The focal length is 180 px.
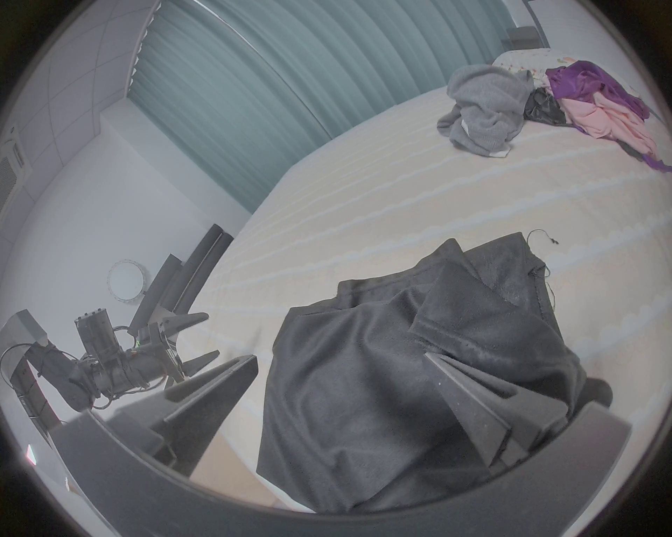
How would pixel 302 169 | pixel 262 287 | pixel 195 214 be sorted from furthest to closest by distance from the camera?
pixel 195 214
pixel 302 169
pixel 262 287

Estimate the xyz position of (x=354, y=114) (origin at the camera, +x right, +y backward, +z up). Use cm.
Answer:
(14.6, -112.6, 117.5)

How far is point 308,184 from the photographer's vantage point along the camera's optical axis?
634mm

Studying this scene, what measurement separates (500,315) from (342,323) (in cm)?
12.7

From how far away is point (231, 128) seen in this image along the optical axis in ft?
4.451

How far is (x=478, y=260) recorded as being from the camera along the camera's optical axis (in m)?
0.129

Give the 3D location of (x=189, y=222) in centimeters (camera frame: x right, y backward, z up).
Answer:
(-196.6, -200.5, 62.0)

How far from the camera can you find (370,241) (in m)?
0.252

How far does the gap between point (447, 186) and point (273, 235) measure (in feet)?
1.475

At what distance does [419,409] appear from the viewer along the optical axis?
96 mm

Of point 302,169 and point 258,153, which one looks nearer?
point 302,169

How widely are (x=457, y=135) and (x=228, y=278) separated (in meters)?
0.712

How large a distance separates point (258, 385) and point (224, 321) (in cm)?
25.8

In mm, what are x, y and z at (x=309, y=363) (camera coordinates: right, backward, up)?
(-24, -153, -86)

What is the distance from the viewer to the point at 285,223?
20.26 inches

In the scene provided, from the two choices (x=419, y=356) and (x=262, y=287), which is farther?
(x=262, y=287)

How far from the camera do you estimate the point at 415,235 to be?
207mm

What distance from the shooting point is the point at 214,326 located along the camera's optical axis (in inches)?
16.91

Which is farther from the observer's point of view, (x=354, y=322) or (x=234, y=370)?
(x=354, y=322)

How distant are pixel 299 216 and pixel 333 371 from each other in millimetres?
416

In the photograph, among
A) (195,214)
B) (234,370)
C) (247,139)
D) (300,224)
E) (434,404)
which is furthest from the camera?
(195,214)

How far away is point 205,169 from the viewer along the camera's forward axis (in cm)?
186.1

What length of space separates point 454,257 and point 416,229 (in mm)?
83
